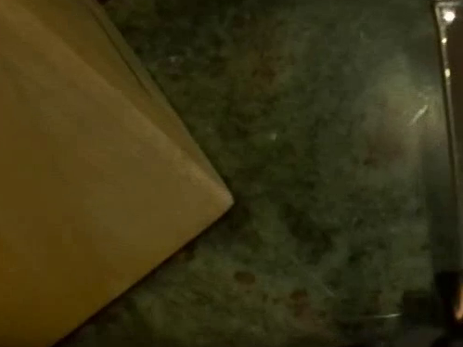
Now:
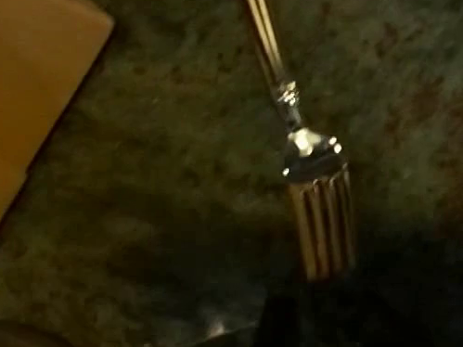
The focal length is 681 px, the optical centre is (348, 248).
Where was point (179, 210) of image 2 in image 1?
out of view
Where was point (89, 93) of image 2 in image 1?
[159, 285]
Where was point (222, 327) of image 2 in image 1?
out of view
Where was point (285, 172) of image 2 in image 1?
out of view
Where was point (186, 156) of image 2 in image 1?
out of view
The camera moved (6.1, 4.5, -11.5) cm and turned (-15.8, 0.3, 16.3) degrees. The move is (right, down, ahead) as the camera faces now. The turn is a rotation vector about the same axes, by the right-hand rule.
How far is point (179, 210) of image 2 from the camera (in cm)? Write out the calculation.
Match in image 1: out of view, so can't triangulate
Estimated depth: about 32.1 cm
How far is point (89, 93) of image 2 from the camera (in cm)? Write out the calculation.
Match in image 1: (159, 285)
Lens distortion: small
Without the rotation = (159, 285) rotated by (15.8, -0.3, -16.3) degrees = (144, 151)
Parallax in y = 151 - 93 = 58 px
Pixels from centre = 151 - 248 = -97 px
Depth = (focal length * move down - pixels from centre * move ahead) / parallax = (681 * 4.5 - (-97) * (-11.5)) / 58 = (3064.5 - 1115.5) / 58 = 1949 / 58 = 33.6 cm
